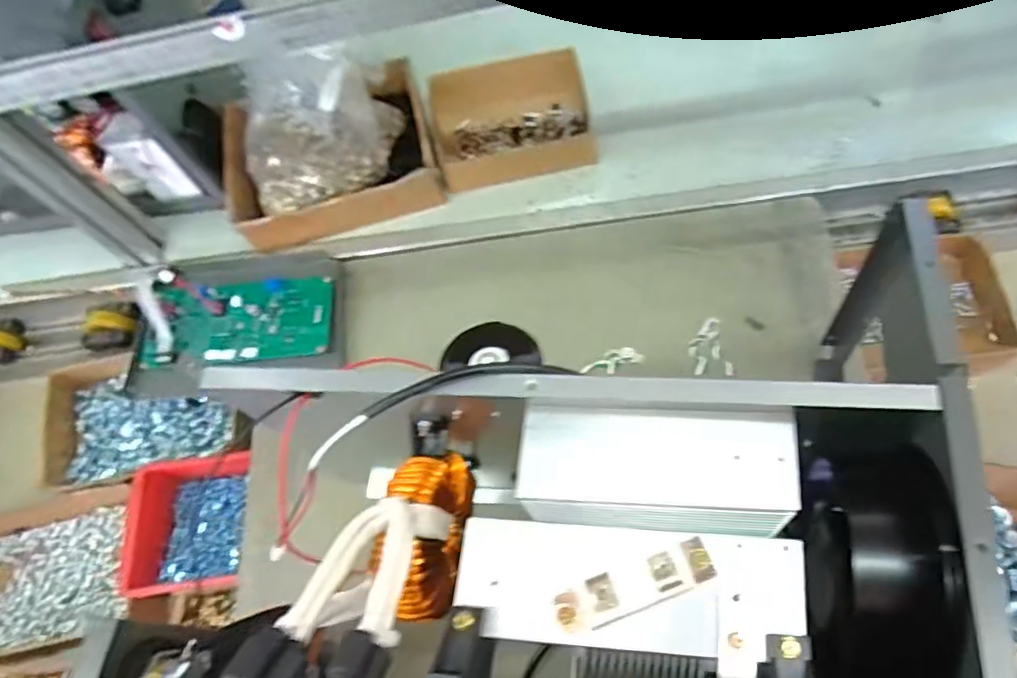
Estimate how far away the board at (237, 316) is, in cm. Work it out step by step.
Opposite edges: (141, 340), (332, 338)
True span ≈ 19.7 cm
Apparent span = √((332 - 141)² + (340 - 338)²) = 191 px
Focal length ≈ 600 px
Depth = focal length × true span / apparent span = 600 × 19.7 / 191 = 61.9 cm
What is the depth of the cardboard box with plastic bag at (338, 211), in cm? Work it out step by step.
Opposite edges: (223, 191), (430, 136)
True span ≈ 22.2 cm
Apparent span = √((430 - 223)² + (191 - 136)²) = 214 px
Depth = focal length × true span / apparent span = 600 × 22.2 / 214 = 62.2 cm
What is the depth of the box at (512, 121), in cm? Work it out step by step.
Opposite edges: (433, 138), (589, 106)
True span ≈ 17.6 cm
Apparent span = √((589 - 433)² + (138 - 106)²) = 159 px
Depth = focal length × true span / apparent span = 600 × 17.6 / 159 = 66.4 cm
